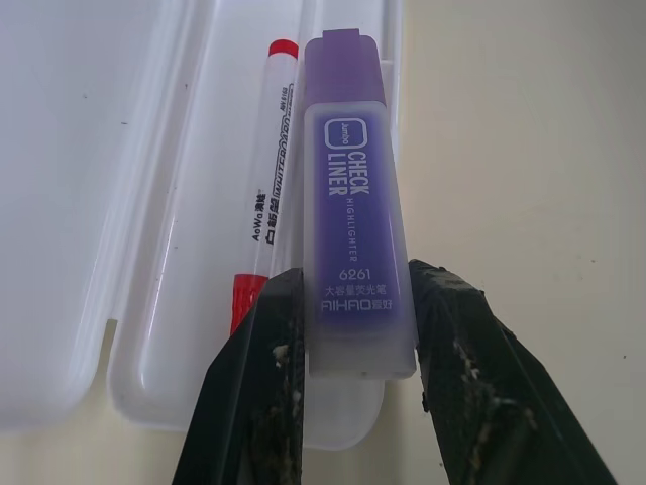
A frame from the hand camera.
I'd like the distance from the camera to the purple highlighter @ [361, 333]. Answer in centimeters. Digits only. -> 8.9
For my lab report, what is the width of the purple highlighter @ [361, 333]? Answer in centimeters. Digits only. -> 2.4
